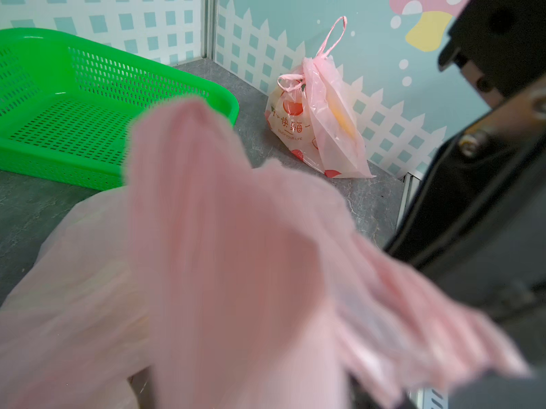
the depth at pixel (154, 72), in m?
Looks like 0.461 metres.

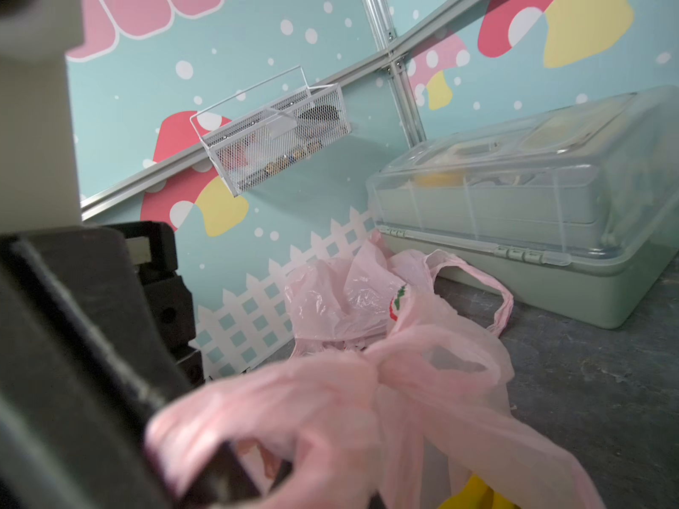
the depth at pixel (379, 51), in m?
Looks like 0.681 metres.

